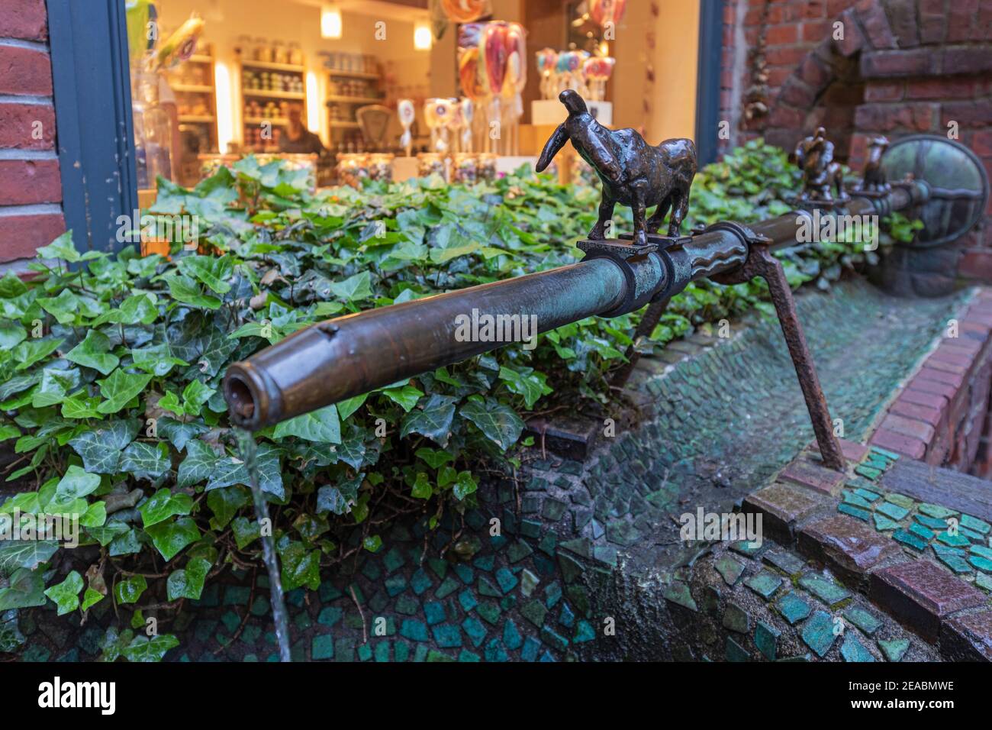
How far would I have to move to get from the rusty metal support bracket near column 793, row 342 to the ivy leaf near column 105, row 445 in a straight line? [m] They're about 0.85 meters apart.
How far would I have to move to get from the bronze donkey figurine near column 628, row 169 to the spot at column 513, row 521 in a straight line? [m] They're about 0.46 meters apart.
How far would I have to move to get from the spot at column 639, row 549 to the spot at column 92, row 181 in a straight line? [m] They're about 0.87 meters apart.
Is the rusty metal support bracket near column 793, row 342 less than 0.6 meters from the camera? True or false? False
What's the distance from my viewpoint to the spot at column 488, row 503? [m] The depth is 1.44 meters.
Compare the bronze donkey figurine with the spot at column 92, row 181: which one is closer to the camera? The bronze donkey figurine is closer.
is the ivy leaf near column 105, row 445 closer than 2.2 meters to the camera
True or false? True
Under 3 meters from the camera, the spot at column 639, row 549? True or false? True
